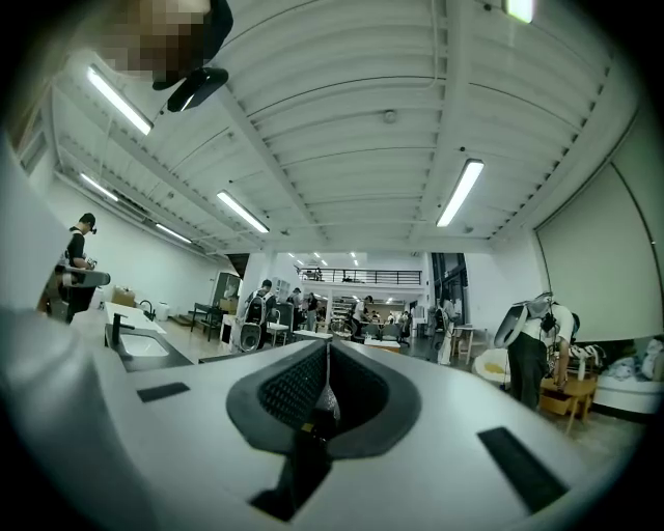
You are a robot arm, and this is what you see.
### what is distance between the point at (254,176) and the point at (425,217)
A) 270 cm
B) 132 cm
A

### Estimate the distance between the camera and the point at (254,176).
A) 113 cm
B) 323 cm
C) 191 cm
C

### Estimate the distance that separates the point at (212,338) and the point at (366,210).
A) 468 cm
B) 139 cm
C) 312 cm
D) 209 cm
A

### Estimate the distance between the camera and the point at (283,198).
A) 235 cm
B) 990 cm
C) 483 cm
D) 2030 cm
A

### the point at (268,228) vs the point at (270,141), which is further away
A) the point at (270,141)
B) the point at (268,228)
B

### Let me check the distance from the point at (268,228) to the point at (283,198).
A) 104 cm
B) 68 cm
C) 242 cm
D) 159 cm
B

### The point at (425,217) vs the point at (212,338): is the first one farther from the camera?
A) Yes
B) No
B

